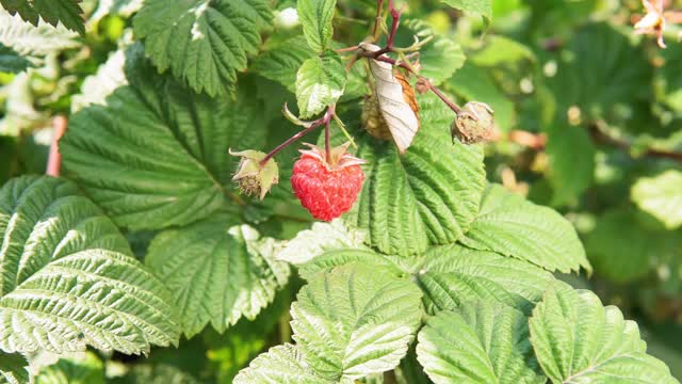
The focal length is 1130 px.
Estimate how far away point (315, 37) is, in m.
0.29
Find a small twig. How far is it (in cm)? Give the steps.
Pixel: (54, 146)
Opposite edges: (52, 175), (60, 116)
Apparent size = sqrt((60 - 52)^2 + (175 - 116)^2) = 60 px
Real size ≈ 2.0 cm
Depth = focal length * real size / apparent size = 1130 * 2.0 / 60 = 37.7 cm
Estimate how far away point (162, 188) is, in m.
0.33
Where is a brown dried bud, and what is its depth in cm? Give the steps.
Pixel: (255, 173)
Opposite edges: (242, 150), (266, 192)
Apparent size = sqrt((266 - 242)^2 + (192 - 150)^2) = 48 px
Real size ≈ 1.3 cm
Depth = focal length * real size / apparent size = 1130 * 1.3 / 48 = 30.6 cm
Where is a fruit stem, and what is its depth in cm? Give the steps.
Pixel: (420, 79)
Opposite edges: (371, 52), (460, 109)
Apparent size = sqrt((460 - 371)^2 + (109 - 52)^2) = 106 px
Real size ≈ 2.8 cm
Depth = focal length * real size / apparent size = 1130 * 2.8 / 106 = 29.8 cm
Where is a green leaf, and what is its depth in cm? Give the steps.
Pixel: (160, 149)
Opposite edges: (64, 166), (264, 130)
Apparent size = sqrt((264 - 64)^2 + (166 - 130)^2) = 203 px
Real size ≈ 6.0 cm
Depth = focal length * real size / apparent size = 1130 * 6.0 / 203 = 33.4 cm
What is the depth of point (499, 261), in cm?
31.3
